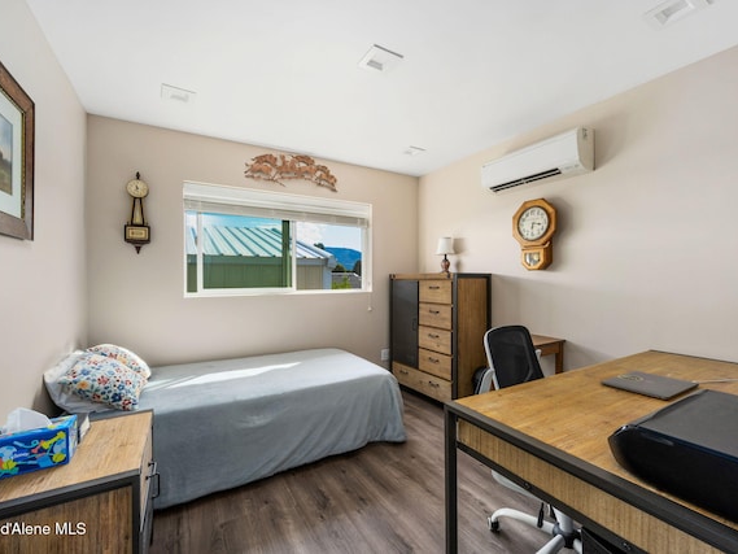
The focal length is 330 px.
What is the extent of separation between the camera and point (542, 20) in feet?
5.31

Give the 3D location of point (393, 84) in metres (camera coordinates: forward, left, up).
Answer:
(2.16, -0.16, 1.26)

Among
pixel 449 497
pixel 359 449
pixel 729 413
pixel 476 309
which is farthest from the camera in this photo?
pixel 476 309

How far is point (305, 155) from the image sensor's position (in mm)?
3352

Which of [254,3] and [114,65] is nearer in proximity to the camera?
[254,3]

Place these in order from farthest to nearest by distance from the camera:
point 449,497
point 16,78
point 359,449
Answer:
point 359,449 → point 16,78 → point 449,497

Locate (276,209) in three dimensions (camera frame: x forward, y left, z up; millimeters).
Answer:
(3338, 942, 688)

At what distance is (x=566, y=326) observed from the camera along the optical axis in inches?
103

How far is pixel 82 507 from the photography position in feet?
3.27

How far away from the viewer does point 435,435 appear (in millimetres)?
2653

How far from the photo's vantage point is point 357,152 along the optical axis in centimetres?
331

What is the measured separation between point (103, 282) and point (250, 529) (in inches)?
84.0

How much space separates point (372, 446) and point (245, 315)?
163cm

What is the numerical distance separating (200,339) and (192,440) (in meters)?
1.21

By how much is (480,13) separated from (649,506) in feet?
6.45

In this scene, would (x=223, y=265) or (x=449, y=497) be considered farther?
(x=223, y=265)

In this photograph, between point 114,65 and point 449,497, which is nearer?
point 449,497

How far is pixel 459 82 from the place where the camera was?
2143 mm

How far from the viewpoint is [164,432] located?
1791 mm

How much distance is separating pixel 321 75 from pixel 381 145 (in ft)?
3.88

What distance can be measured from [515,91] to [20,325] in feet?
9.97

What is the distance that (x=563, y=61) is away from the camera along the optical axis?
193 centimetres

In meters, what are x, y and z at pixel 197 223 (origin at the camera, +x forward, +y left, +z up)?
(2.99, 1.57, 0.49)
